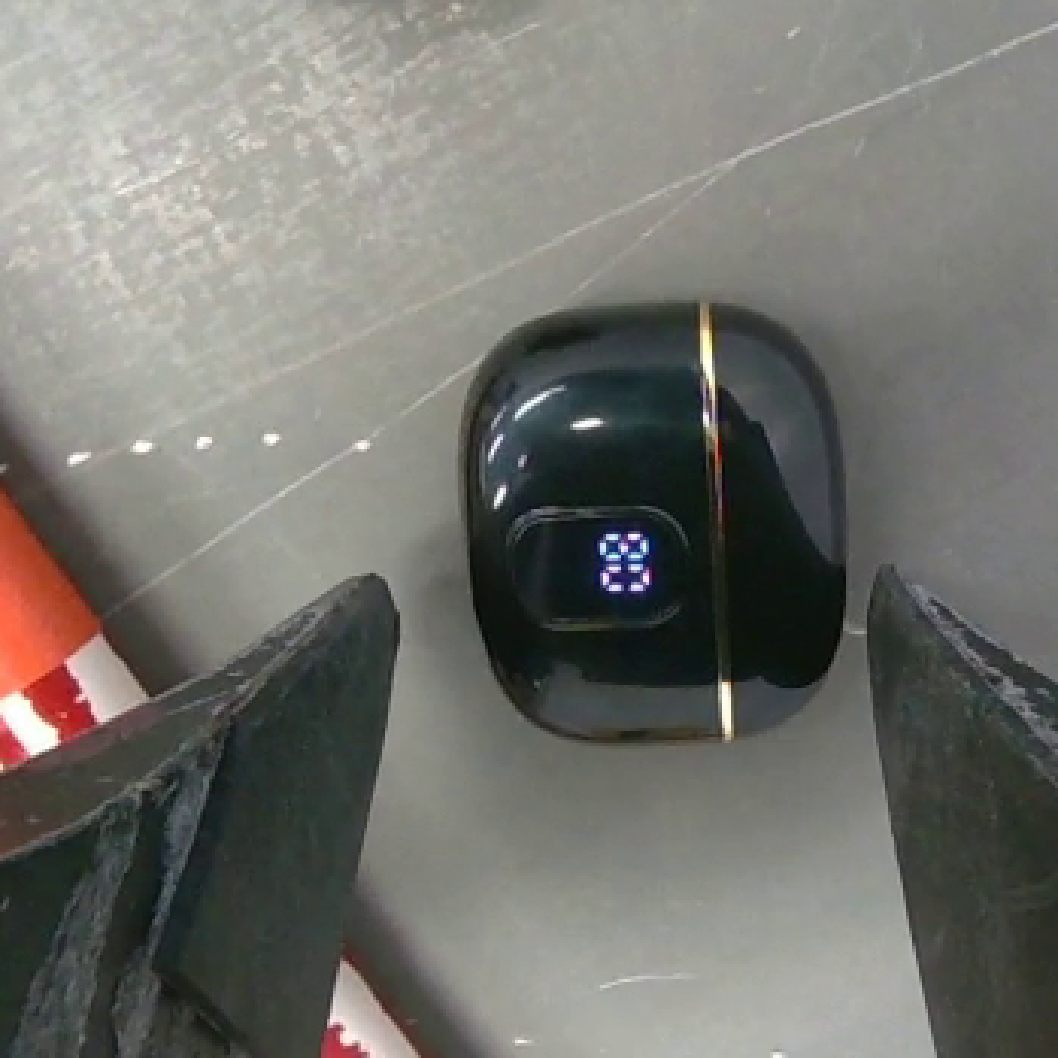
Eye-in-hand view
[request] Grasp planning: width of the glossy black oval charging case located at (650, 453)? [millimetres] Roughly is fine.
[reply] about 43 mm
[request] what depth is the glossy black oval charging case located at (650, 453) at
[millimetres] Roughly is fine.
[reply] about 130 mm
